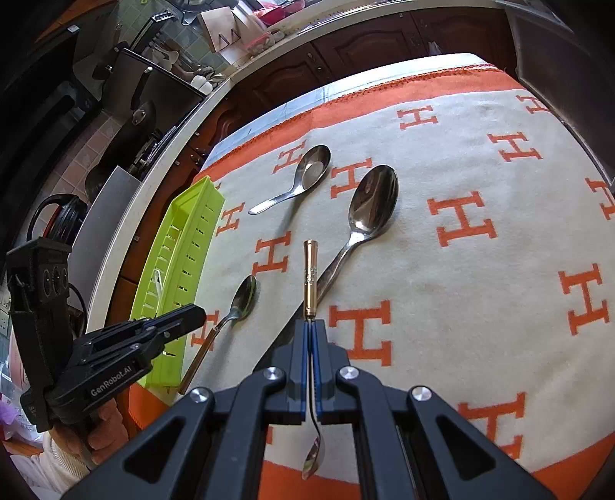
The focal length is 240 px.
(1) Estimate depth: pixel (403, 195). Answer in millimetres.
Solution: 180
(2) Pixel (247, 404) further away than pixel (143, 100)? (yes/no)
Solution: No
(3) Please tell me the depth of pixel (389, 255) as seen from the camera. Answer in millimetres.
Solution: 166
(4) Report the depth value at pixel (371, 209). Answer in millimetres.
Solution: 172
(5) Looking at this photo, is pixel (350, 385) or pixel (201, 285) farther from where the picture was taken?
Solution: pixel (201, 285)
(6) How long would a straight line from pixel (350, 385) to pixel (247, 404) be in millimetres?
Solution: 35
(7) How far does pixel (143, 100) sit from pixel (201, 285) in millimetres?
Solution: 727
